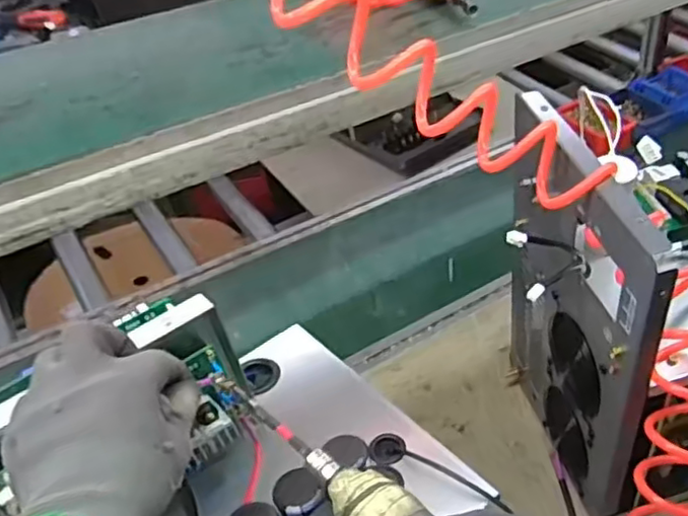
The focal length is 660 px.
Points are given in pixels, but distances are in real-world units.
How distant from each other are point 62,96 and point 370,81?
0.385 m

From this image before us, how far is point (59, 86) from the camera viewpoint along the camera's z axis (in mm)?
778

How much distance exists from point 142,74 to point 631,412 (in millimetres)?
608

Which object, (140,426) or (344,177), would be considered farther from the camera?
(344,177)

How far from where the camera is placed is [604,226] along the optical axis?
19.17 inches

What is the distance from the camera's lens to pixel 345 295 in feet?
3.478

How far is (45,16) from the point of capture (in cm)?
204.7

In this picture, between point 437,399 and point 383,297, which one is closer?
point 437,399

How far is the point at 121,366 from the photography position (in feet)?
1.305

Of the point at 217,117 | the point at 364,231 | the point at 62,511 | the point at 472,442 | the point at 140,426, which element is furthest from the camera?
the point at 364,231

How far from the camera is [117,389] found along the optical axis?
385mm

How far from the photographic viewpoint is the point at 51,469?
356 mm

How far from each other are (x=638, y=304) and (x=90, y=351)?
0.362 metres

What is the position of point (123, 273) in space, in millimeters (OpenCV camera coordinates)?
(-447, 44, 1523)

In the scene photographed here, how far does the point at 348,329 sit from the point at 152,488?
648 mm

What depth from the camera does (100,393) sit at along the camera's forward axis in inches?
15.05

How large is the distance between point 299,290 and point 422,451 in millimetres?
603

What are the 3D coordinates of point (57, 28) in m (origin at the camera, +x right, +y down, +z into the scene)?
(-0.702, -0.568, 1.974)

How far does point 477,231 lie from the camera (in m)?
1.114

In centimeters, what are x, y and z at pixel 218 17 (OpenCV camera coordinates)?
(-13.9, -28.4, 89.1)

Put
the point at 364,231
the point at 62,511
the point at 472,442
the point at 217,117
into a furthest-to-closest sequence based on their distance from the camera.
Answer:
1. the point at 364,231
2. the point at 472,442
3. the point at 217,117
4. the point at 62,511

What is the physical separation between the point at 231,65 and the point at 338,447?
48.6cm

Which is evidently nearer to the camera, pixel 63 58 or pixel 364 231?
pixel 63 58
